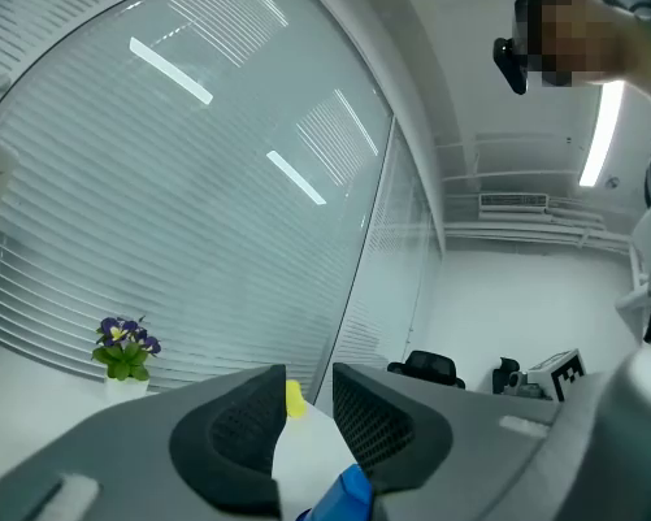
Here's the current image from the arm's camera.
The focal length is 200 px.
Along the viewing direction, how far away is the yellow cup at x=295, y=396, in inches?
The yellow cup at x=295, y=396 sits about 16.4in away.
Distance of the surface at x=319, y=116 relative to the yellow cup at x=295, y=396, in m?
Around 0.855m, point to point.
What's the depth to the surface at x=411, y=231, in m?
Approximately 1.390m.
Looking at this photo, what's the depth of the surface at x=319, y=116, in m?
Approximately 0.592m.
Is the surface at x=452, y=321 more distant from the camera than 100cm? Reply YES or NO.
YES
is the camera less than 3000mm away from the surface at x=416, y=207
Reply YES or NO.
YES
